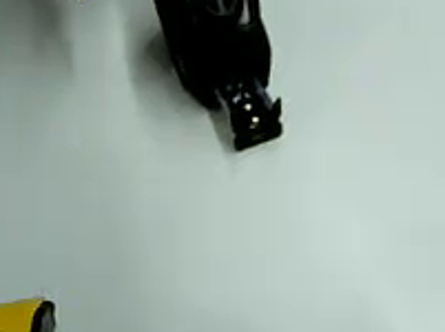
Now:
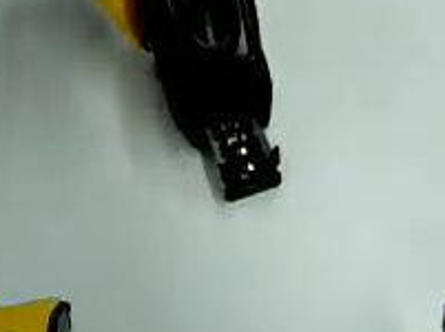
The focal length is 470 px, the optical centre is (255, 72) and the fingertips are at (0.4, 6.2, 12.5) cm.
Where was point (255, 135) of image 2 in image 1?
[257, 93]
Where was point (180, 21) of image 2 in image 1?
out of view
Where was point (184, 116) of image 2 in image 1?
[192, 79]
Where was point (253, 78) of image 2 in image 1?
[254, 45]
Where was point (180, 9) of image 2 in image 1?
out of view
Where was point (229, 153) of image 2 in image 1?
[236, 108]
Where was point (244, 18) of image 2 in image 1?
out of view
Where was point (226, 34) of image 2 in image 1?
[232, 4]
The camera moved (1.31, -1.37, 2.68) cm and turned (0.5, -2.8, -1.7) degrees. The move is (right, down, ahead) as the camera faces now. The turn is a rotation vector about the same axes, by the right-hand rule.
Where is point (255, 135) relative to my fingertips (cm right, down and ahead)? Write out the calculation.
Same point in image 1: (257, 93)
Lens distortion: small
Corrected for the turn = (257, 93) rotated by (-0.5, 2.8, 1.7) degrees = (279, 98)
Shift in y = 98 - 135 = -37 px
Pixels from centre = 98 - 72 = 26 px
Depth = (focal length × move down - pixels from centre × move ahead) / shift = (470 × (-1.37) - 26 × 2.68) / (-37) = (-643.9 - 69.68) / (-37) = -713.58 / (-37) = 19.3 cm
Right of the camera = (x - centre x) × depth / focal length = (255 - 255) × 19.3 / 470 = 0.0 cm
Down from the camera = (y - centre y) × depth / focal length = (135 - 72) × 19.3 / 470 = 2.6 cm
Offset = (right, down, depth) - fingertips = (0.0, 2.6, 19.3) - (0.4, 6.2, 12.5) = (-0.4, -3.6, 6.8) cm
If I closed now, would that point be between the fingertips? no
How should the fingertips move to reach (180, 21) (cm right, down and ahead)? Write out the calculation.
Same point in image 1: out of view, so can't triangulate
Depth by eye ≈ 18.1 cm
Right of the camera = (x - centre x) × depth / focal length = (180 - 255) × 18.1 / 470 = -2.9 cm
Down from the camera = (y - centre y) × depth / focal length = (21 - 72) × 18.1 / 470 = -2.0 cm
Offset = (right, down, depth) - fingertips = (-2.9, -2.0, 18.1) - (0.4, 6.2, 12.5) = (-3.3, -8.2, 5.6) cm
If I closed now, would that point be between the fingertips? no
